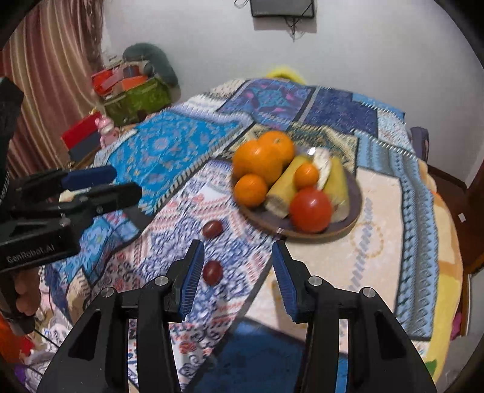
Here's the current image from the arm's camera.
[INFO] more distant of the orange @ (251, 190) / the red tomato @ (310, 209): The orange
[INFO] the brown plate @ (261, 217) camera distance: 21 cm
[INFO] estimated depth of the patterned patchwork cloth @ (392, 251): 17 cm
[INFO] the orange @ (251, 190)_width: 4 cm
